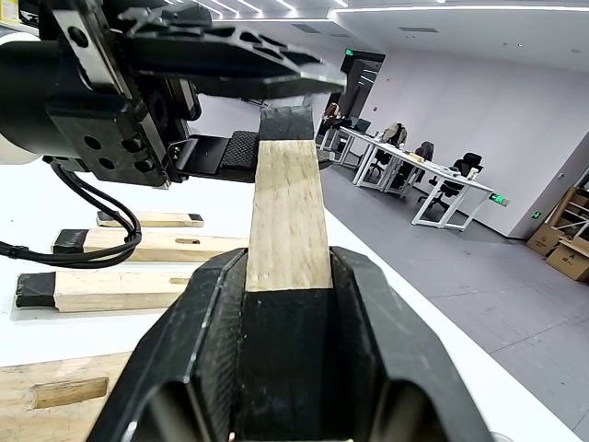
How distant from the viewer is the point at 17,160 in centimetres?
13.5

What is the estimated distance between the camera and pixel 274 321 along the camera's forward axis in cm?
7.8

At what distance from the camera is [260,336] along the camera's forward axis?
0.076 metres

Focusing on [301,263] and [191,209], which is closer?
[301,263]

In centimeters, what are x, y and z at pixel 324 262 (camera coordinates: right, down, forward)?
(1.1, 0.8, 9.0)

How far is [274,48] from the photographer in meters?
0.105

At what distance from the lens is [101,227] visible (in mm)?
332

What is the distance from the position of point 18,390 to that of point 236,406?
18.4 cm

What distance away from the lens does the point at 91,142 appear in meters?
0.117

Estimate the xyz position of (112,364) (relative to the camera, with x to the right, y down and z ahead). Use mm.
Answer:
(-123, 87, 193)

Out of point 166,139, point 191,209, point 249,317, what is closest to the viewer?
point 249,317

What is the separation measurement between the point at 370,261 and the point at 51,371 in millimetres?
216

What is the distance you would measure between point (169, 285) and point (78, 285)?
0.073 metres

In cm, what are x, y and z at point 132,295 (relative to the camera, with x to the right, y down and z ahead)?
(-14.5, 5.2, 25.5)

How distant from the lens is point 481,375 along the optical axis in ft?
1.166

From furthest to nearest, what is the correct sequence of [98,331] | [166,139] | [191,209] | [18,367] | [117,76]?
[191,209], [98,331], [18,367], [166,139], [117,76]

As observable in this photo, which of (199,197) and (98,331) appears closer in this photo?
(98,331)

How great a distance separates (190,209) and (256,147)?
1.140 ft

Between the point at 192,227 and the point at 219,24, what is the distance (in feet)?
1.135

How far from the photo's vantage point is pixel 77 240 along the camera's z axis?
0.971 ft

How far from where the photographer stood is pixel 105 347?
0.226 metres

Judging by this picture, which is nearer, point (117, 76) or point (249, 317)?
point (249, 317)
